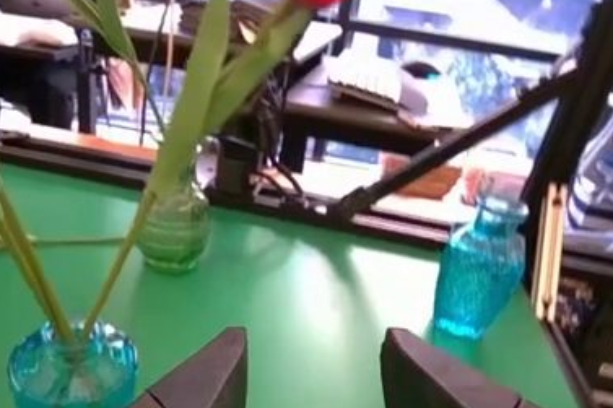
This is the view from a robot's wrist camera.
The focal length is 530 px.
Operator: Please report the distance between the fingertips and the blue vase seen at column 73, row 384. Report lengths in centimeters. Tell me briefly.
Robot: Something like 21.0 centimeters.
